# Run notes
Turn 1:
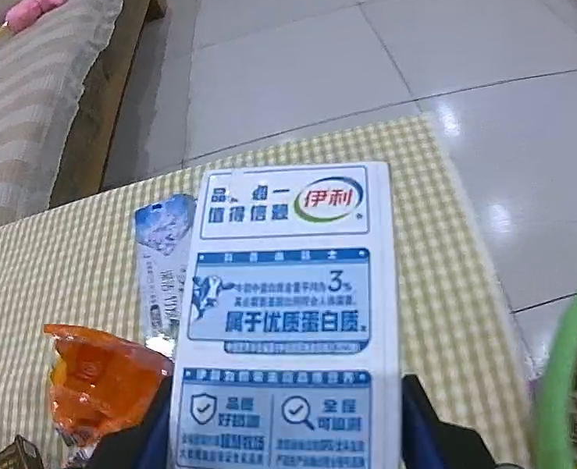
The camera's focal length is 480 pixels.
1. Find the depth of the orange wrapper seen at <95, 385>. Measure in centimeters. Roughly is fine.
27cm
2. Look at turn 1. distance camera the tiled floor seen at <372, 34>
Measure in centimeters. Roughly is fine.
134cm
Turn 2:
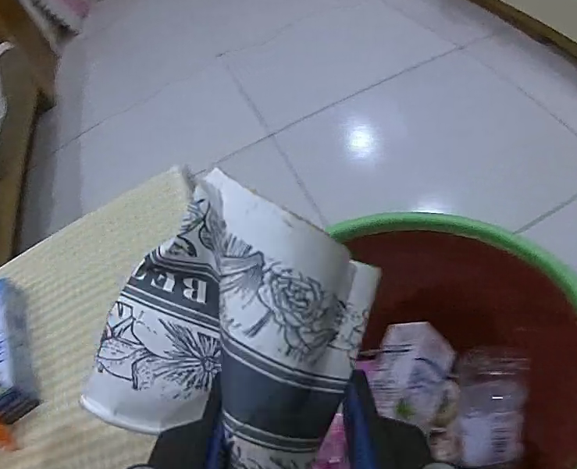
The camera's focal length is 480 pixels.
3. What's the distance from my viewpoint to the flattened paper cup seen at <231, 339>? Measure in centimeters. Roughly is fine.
10cm
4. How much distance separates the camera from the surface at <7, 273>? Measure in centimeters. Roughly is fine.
50cm
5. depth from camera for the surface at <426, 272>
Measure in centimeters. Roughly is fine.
35cm
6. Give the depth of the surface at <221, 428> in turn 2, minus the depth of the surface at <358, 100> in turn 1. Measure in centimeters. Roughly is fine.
-107cm
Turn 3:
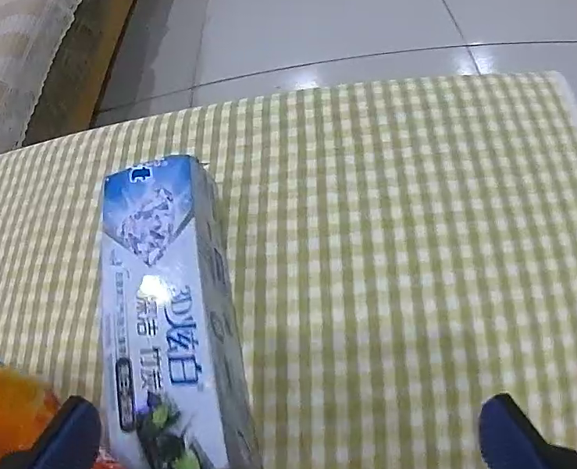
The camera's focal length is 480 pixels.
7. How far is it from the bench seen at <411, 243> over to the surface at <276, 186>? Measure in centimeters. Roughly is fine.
8cm
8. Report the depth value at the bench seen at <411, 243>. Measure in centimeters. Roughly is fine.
22cm
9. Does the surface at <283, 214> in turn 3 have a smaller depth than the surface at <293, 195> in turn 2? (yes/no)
yes
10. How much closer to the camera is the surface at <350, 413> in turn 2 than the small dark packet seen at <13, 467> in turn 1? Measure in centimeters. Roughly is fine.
18cm
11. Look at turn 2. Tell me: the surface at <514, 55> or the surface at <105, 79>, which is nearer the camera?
the surface at <514, 55>
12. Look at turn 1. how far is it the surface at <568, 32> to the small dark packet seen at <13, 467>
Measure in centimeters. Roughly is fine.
156cm
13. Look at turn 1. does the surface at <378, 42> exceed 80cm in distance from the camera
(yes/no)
yes
